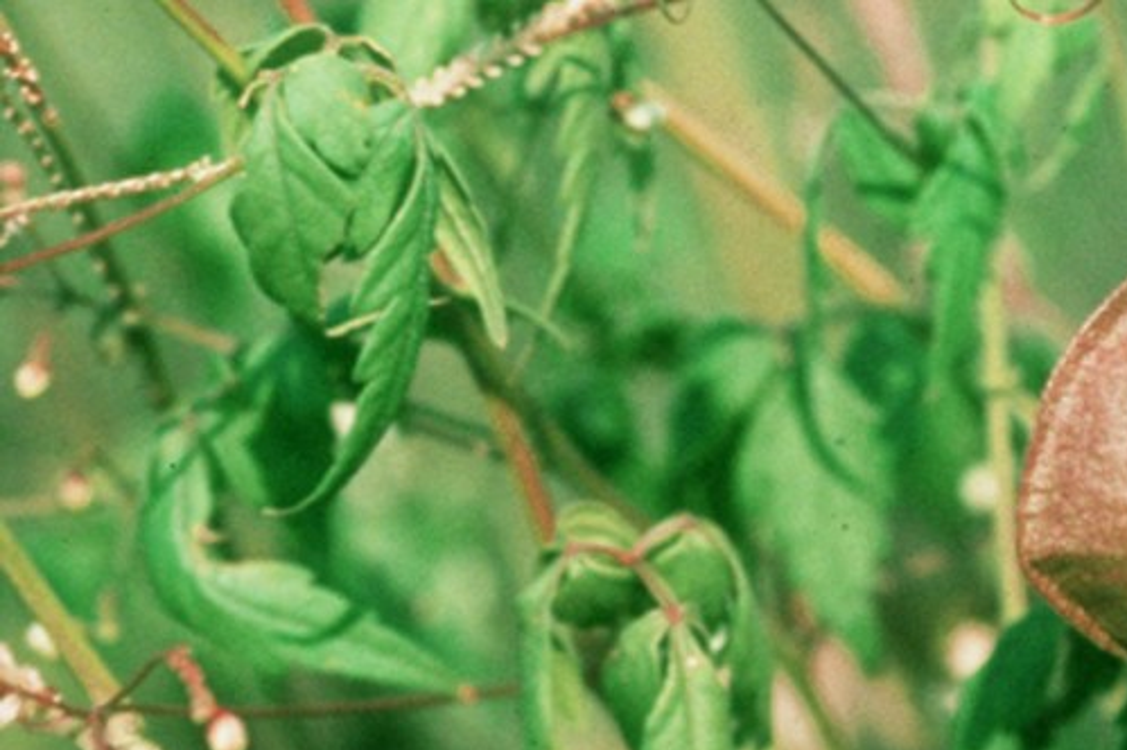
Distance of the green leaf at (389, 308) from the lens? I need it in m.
~0.208 m.
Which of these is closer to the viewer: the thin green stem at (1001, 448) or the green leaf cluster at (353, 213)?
The green leaf cluster.
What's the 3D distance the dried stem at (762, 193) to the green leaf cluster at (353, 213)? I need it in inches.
~3.0 in.
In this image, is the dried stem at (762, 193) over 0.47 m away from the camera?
No.
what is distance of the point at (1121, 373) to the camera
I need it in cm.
~21.2 cm.
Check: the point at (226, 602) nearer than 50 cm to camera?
Yes.
